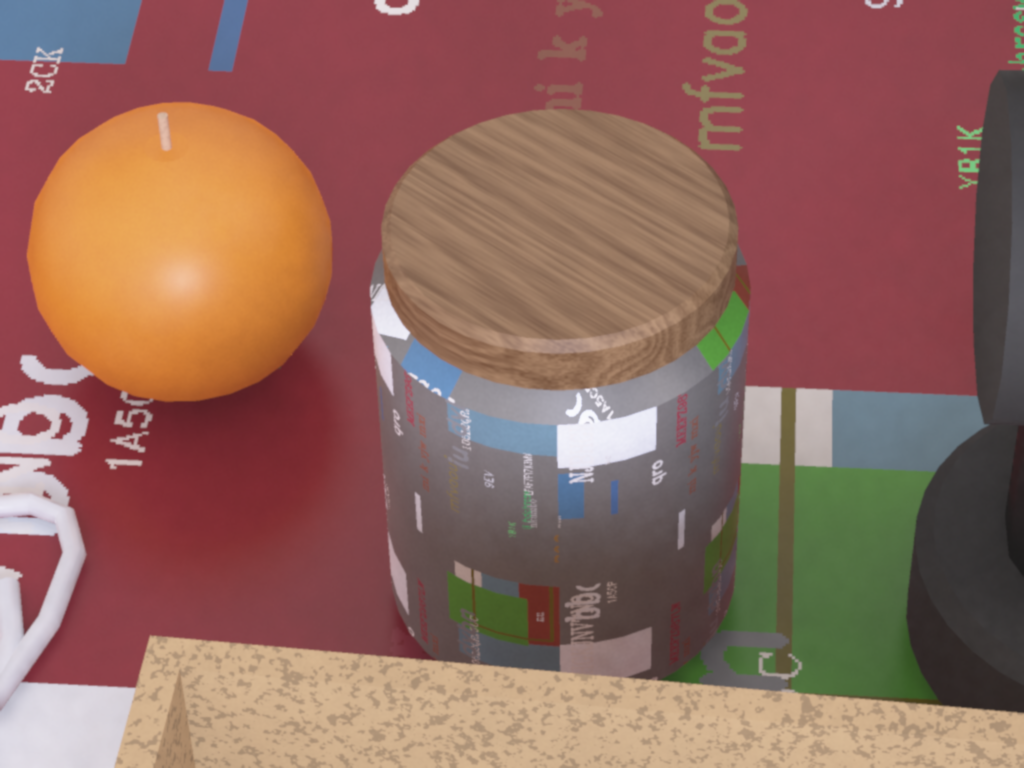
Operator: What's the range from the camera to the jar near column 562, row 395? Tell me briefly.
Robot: Approximately 622 mm.
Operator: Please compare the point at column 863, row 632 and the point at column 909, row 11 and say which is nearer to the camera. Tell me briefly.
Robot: The point at column 863, row 632 is nearer the lens.
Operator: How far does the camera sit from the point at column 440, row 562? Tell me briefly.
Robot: It's roughly 670 mm from the lens.
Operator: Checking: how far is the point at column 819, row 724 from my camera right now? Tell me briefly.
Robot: The camera is 541 mm from the point at column 819, row 724.
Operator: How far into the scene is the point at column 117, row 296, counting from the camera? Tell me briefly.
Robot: About 721 mm.
